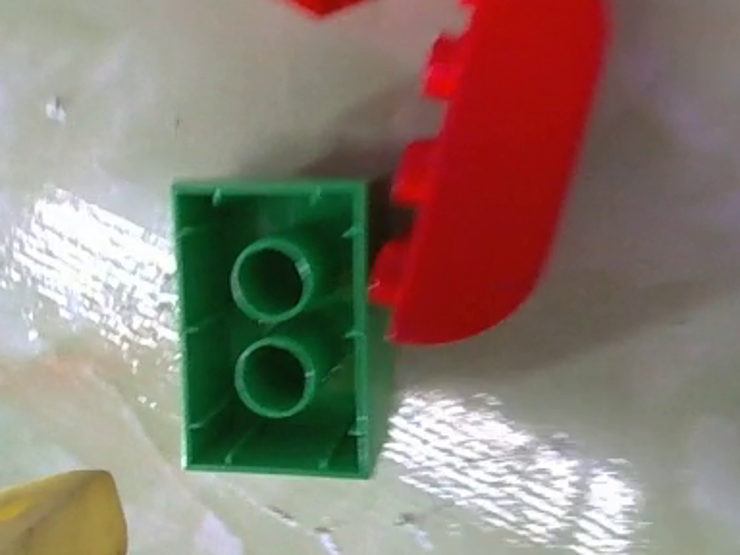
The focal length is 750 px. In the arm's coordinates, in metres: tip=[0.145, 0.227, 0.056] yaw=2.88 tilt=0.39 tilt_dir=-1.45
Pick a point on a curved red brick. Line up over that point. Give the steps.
Curved red brick: pixel (500, 157)
Going straight down, the gripper lands at: (477, 383)
Error right in the picture ≈ 0.007 m
Error up in the picture ≈ 0.042 m
Picture right, in the arm's axes = (cos(yaw), sin(yaw)) = (cos(2.88), sin(2.88)) = (-0.966, 0.259)
Picture up, in the arm's axes = (-sin(yaw), cos(yaw)) = (-0.259, -0.966)
Move = error right · picture right + error up · picture up = 0.007 · (-0.966, 0.259) + 0.042 · (-0.259, -0.966) = (-0.018, -0.039) m
Target = tip + move = (0.145, 0.227) + (-0.018, -0.039) = (0.127, 0.188) m
Distance to move = √((-0.018)² + (-0.039)²) = 0.043 m
Lined up to begin with (within 0.02 m)? 0.043 ≥ 0.02, so no
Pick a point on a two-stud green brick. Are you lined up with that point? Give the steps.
Two-stud green brick: pixel (276, 326)
Going straight down, the gripper lands at: (477, 383)
Error right in the picture ≈ -0.033 m
Error up in the picture ≈ 0.013 m
Picture right, in the arm's axes = (cos(yaw), sin(yaw)) = (cos(2.88), sin(2.88)) = (-0.966, 0.259)
Picture up, in the arm's axes = (-sin(yaw), cos(yaw)) = (-0.259, -0.966)
Move = error right · picture right + error up · picture up = -0.033 · (-0.966, 0.259) + 0.013 · (-0.259, -0.966) = (0.029, -0.021) m
Target = tip + move = (0.145, 0.227) + (0.029, -0.021) = (0.174, 0.206) m
Distance to move = √(0.029² + (-0.021)²) = 0.036 m
Lined up (within 0.02 m)? 0.036 ≥ 0.02, so no
